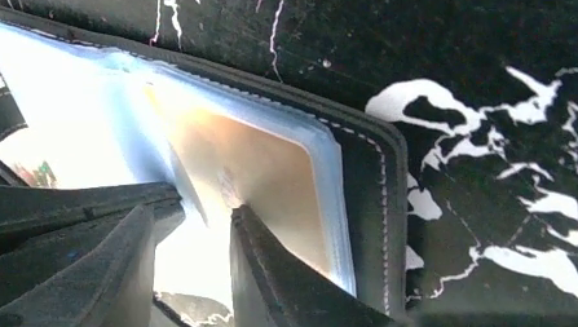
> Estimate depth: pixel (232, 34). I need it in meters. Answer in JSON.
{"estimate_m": 0.121}
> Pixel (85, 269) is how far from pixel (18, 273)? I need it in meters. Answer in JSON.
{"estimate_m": 0.040}
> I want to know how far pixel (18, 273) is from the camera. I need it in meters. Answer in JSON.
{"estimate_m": 0.121}
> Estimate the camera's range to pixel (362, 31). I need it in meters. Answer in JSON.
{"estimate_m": 0.101}
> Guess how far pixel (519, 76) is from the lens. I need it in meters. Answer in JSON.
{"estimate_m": 0.091}
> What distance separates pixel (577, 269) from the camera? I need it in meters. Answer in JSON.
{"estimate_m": 0.110}
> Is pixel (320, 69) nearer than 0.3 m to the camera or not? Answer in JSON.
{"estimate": true}
